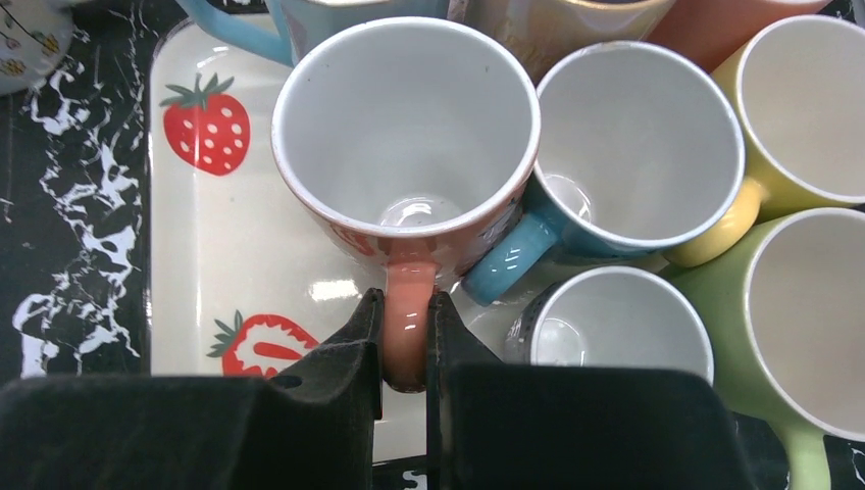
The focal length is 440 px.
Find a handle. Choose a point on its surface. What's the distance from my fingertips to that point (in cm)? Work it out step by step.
Where the fingertips would meet: pixel (409, 302), depth ≈ 14.9 cm
Handle: pixel (509, 260), depth ≈ 16.5 cm
Forward = object depth − fingertip depth = 16.5 − 14.9 = 1.6 cm
Right of the fingertips ≈ 3.6 cm
Down from the fingertips ≈ -1.3 cm
Distance = √(forward² + right² + down²) = √(1.6² + 3.6² + (-1.3)²) = 4.1 cm
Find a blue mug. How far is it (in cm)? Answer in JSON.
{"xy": [307, 19], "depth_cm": 16.5}
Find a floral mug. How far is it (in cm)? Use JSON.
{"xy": [37, 28], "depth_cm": 24.2}
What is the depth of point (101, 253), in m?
0.240
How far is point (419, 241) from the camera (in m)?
0.122
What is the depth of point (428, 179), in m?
0.192
